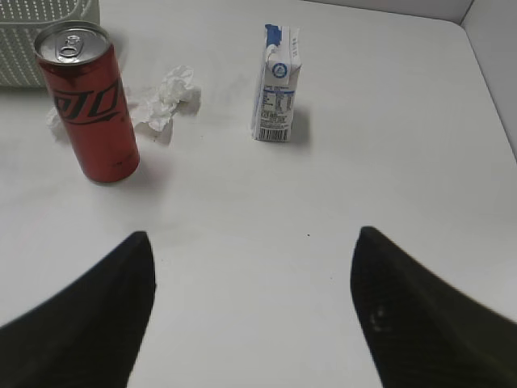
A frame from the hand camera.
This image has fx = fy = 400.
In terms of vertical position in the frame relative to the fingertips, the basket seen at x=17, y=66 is further up.
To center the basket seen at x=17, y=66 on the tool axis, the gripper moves 24 centimeters left and 1 centimeter up.
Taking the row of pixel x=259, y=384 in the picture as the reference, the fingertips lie above it.
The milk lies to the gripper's right.
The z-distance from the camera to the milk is 40 centimeters.
